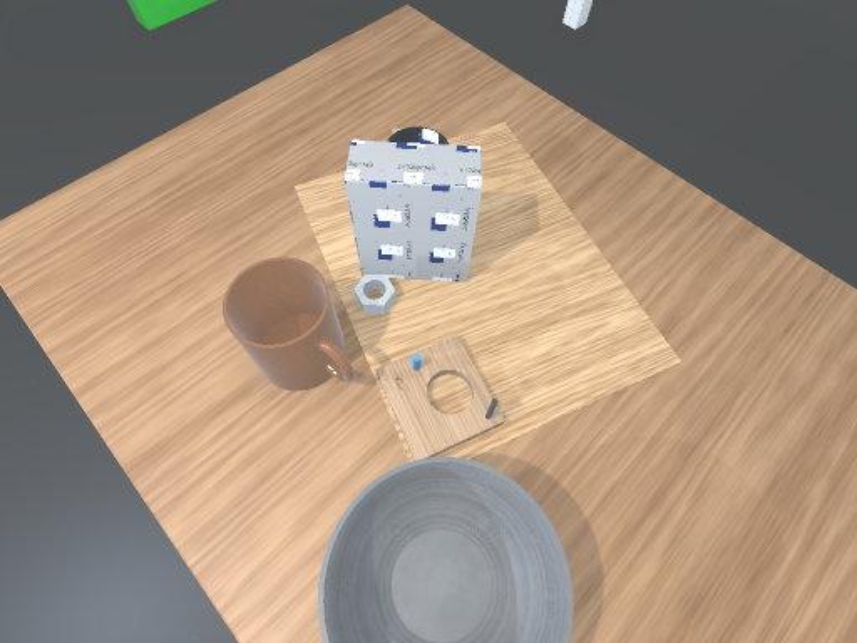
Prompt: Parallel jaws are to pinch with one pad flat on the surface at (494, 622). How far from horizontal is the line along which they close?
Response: roughly 45°

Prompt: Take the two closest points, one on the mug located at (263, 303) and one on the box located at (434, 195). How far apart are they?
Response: roughly 6.3 cm

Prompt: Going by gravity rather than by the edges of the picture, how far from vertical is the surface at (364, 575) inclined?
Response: roughly 38°

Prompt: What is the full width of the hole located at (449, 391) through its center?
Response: roughly 4.6 cm

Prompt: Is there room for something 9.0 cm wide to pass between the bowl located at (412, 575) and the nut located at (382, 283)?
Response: yes

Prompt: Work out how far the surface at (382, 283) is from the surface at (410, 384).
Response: roughly 11.9 cm

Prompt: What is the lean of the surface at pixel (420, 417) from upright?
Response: roughly 90°

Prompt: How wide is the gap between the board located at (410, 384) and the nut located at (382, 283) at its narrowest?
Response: roughly 6.0 cm

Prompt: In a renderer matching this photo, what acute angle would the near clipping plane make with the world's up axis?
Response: roughly 62°

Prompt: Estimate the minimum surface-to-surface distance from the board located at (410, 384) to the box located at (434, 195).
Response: roughly 7.3 cm

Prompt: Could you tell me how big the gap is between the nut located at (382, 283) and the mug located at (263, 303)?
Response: roughly 3.1 cm

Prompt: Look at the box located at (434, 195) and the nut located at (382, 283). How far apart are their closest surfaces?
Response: roughly 0.9 cm

